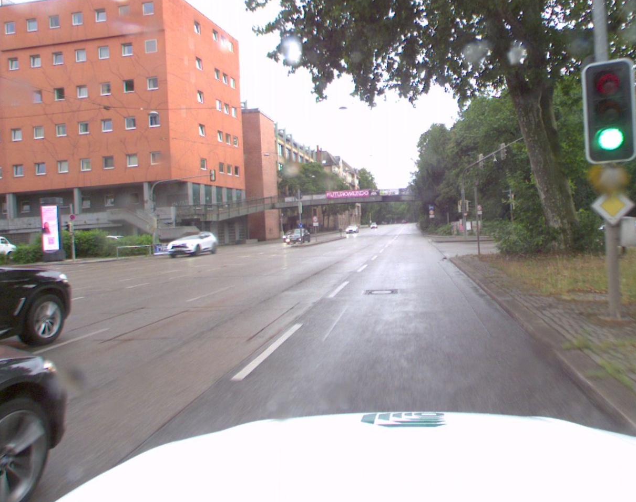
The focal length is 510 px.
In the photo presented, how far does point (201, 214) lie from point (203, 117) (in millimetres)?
13582

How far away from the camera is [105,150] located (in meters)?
58.0

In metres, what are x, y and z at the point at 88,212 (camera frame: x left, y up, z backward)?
(25.46, 4.49, -62.64)

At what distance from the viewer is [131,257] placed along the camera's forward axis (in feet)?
145

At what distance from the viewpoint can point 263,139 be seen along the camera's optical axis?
255ft

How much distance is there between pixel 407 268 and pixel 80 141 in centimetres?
5166

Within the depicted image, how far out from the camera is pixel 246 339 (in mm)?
7392

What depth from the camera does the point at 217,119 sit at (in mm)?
65440

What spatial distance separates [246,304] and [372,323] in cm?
385

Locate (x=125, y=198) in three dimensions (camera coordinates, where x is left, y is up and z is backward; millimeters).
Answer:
(21035, 5998, -61132)

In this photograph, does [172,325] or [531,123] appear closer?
[172,325]

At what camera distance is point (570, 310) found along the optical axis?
741cm

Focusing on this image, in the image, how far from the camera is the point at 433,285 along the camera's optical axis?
1218 cm

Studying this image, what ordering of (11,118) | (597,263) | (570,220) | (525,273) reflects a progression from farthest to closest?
(11,118) → (570,220) → (597,263) → (525,273)

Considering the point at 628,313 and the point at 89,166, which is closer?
the point at 628,313

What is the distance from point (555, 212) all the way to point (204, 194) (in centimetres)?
4937

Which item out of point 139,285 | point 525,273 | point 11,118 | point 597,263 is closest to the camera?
point 525,273

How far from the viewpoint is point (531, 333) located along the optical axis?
6.31 m

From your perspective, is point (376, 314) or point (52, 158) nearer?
point (376, 314)

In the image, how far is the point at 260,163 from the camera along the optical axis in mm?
76990

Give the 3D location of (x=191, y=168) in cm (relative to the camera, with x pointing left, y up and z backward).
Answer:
(1369, 925, -5942)

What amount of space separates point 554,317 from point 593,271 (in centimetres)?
591

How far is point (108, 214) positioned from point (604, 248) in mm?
49098
